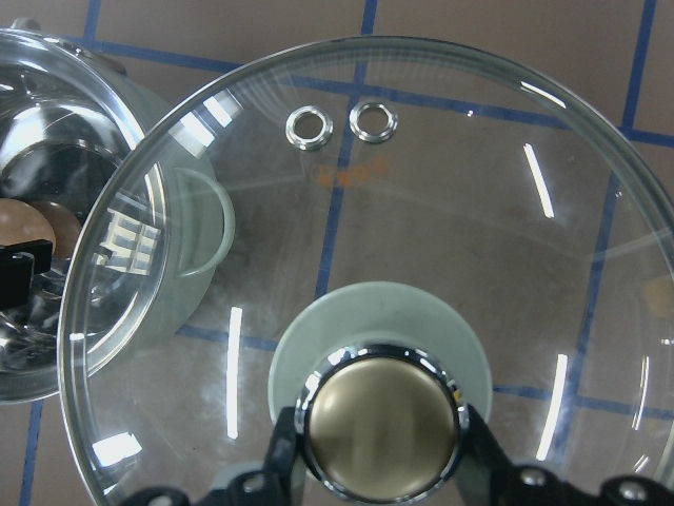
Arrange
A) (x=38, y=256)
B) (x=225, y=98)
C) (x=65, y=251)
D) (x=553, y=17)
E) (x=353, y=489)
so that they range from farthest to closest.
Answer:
(x=553, y=17) → (x=65, y=251) → (x=38, y=256) → (x=225, y=98) → (x=353, y=489)

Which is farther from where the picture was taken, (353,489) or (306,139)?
(306,139)

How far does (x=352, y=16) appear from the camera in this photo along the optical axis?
421 millimetres

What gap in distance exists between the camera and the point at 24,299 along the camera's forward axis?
29.6 centimetres

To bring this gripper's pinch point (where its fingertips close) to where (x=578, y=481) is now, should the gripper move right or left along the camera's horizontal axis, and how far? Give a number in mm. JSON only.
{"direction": "right", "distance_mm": 126}

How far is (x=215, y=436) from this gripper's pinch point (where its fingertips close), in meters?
0.097

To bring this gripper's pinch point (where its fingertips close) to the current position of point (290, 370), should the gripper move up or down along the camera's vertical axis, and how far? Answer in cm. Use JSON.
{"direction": "up", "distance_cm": 2.3}

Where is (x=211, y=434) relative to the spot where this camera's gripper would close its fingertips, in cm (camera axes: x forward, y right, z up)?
(6.2, -7.1, -2.4)

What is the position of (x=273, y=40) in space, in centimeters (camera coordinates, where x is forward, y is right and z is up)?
(42.4, -6.1, 18.2)

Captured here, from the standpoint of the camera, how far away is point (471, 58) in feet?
0.575

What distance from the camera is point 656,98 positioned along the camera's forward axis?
416 mm

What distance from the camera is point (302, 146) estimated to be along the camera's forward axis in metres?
0.211

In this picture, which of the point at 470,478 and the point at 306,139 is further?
the point at 306,139

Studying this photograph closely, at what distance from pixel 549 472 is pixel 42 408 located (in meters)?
0.483

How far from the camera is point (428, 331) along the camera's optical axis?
0.470 ft

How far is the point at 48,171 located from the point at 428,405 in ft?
1.295

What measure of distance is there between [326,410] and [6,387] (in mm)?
319

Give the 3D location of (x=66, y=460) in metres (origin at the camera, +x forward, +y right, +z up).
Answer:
(0.455, -0.260, -0.198)

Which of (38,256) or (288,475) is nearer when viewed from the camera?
(288,475)

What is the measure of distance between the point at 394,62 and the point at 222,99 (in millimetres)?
67

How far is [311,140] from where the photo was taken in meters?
0.211

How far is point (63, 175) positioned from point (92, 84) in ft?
0.411

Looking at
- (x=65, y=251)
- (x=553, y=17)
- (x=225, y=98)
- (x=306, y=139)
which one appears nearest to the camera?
(x=225, y=98)

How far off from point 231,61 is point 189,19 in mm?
52

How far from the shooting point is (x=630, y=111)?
417 mm

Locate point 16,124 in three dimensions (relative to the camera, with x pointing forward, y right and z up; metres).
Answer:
(0.379, -0.257, 0.098)

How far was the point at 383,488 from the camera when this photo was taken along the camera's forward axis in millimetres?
122
